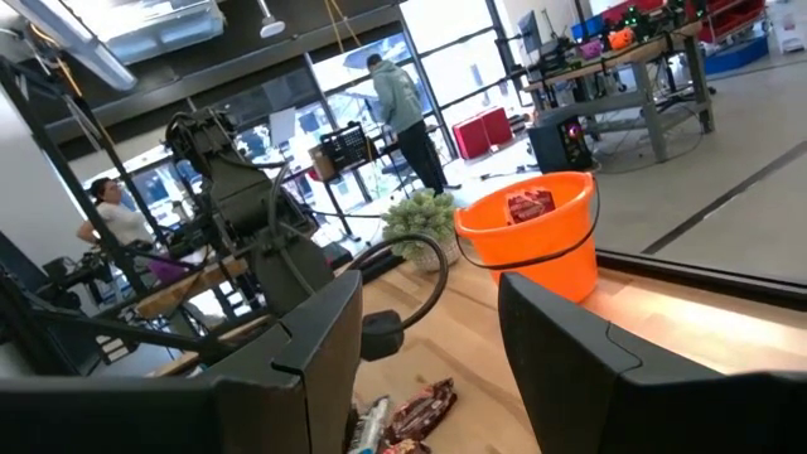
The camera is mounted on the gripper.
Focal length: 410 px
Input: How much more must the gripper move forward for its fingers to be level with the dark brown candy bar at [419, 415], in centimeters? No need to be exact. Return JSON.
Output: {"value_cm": 21}
